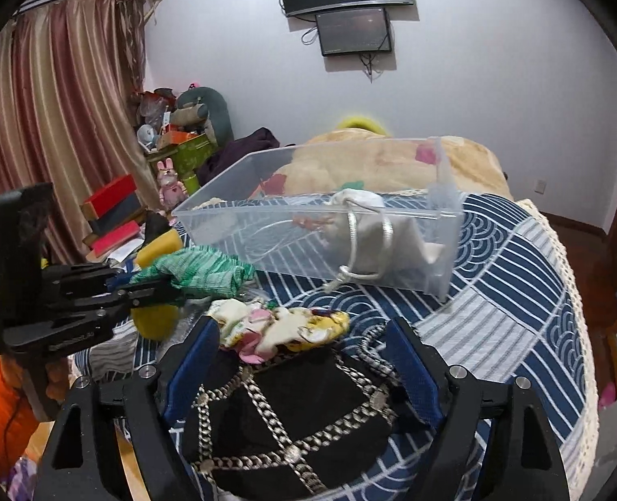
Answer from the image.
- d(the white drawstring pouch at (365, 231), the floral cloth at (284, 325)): 8.1 centimeters.
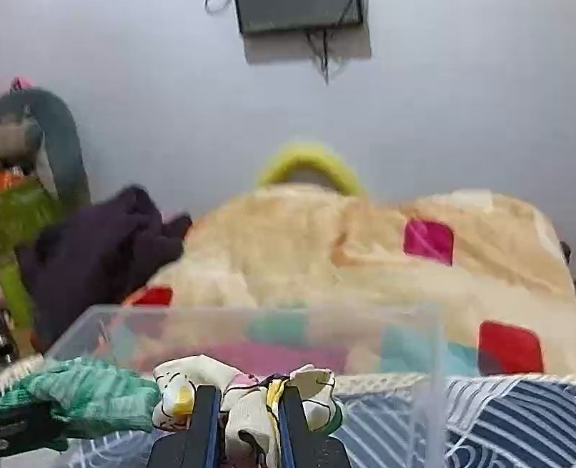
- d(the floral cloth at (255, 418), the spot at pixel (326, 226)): 64.6 centimeters.
